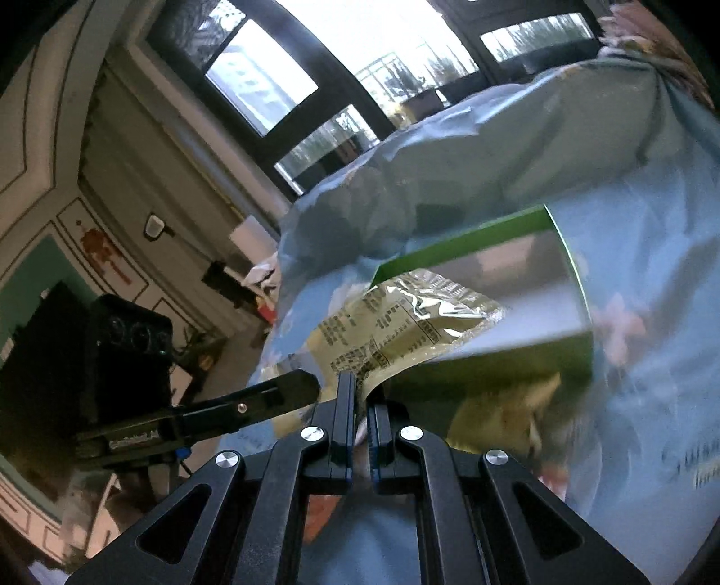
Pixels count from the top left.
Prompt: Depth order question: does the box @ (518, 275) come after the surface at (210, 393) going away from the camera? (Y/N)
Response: N

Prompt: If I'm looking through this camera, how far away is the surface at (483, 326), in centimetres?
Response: 10.1 centimetres

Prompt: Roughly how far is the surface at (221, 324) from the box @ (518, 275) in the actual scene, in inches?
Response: 93.9 inches

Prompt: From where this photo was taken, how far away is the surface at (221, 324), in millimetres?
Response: 2242 millimetres

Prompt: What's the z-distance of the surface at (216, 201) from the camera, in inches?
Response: 51.2 inches

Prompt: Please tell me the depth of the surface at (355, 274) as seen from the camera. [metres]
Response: 0.625 metres

